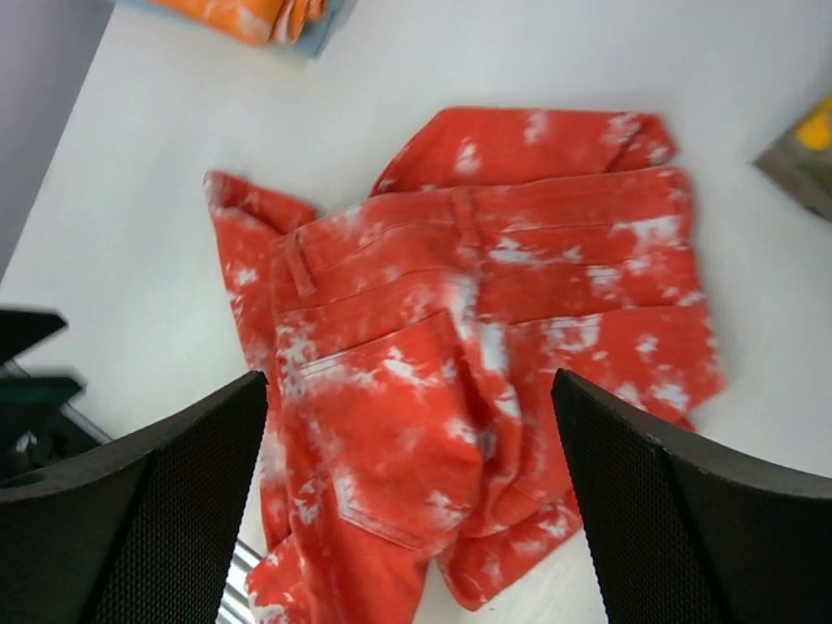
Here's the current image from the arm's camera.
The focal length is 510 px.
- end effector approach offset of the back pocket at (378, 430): 0.11 m.
